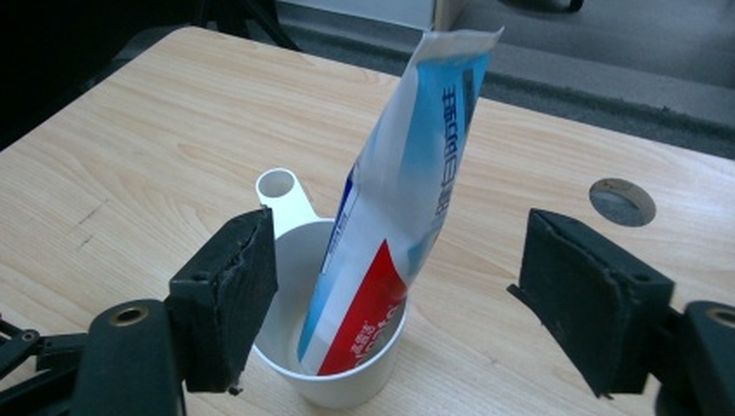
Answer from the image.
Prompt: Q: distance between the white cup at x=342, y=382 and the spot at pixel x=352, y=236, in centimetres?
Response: About 6.0cm

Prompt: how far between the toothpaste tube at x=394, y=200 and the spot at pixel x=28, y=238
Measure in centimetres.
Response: About 34.0cm

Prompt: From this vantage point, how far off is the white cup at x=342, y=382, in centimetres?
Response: About 15.1cm

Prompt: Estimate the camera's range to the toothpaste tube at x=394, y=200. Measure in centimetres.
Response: About 12.5cm

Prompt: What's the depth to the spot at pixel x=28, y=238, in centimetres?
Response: About 30.7cm

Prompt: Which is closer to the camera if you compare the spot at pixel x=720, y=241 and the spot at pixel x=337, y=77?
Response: The spot at pixel x=720, y=241

